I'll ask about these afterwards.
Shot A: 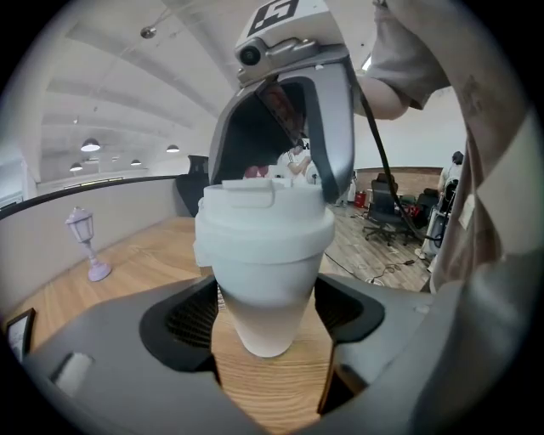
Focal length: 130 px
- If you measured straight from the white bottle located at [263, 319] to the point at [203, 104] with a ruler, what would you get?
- Roughly 548.6 centimetres
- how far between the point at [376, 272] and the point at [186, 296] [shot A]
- Roughly 180.2 centimetres
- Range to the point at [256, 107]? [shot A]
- Roughly 9.9 centimetres
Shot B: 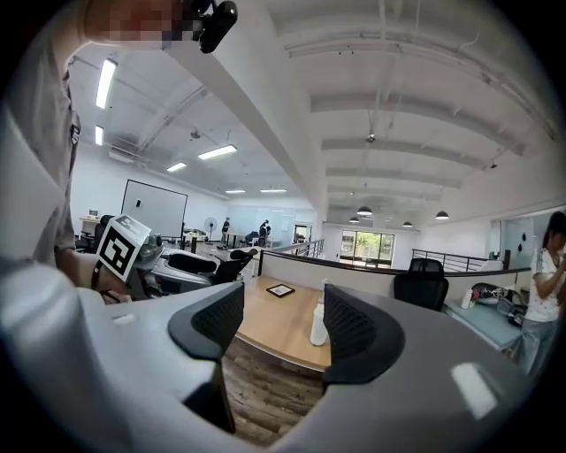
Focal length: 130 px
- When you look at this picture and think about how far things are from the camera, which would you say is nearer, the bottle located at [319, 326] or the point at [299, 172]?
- The bottle located at [319, 326]
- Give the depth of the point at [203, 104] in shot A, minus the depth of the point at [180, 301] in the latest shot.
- 320.7 centimetres
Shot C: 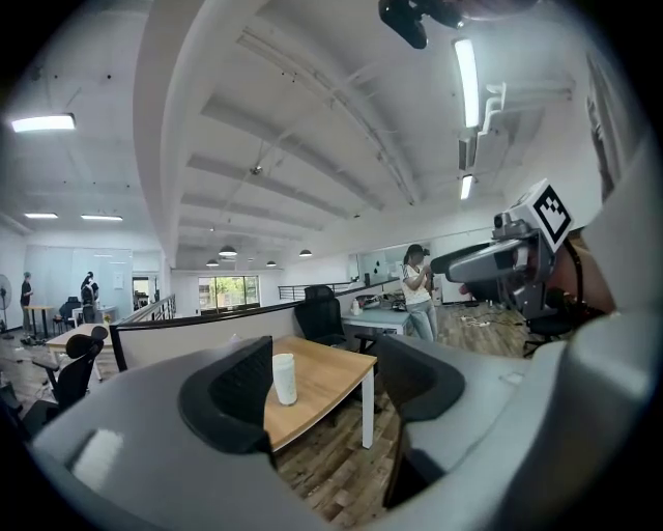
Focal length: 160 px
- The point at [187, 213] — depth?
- Roughly 371.5 centimetres
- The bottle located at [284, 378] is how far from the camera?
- Roughly 45.4 centimetres
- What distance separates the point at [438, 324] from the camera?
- Roughly 285.6 centimetres
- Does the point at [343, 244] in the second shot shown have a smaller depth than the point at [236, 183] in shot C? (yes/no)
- No
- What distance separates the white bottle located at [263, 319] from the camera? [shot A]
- Roughly 6.8 centimetres
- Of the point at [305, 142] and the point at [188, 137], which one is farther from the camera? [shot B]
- The point at [188, 137]
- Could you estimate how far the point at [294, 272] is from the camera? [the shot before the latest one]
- Roughly 125.2 centimetres
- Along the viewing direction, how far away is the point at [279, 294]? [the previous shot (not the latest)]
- Roughly 96.4 centimetres
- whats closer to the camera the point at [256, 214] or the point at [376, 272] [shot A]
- The point at [256, 214]
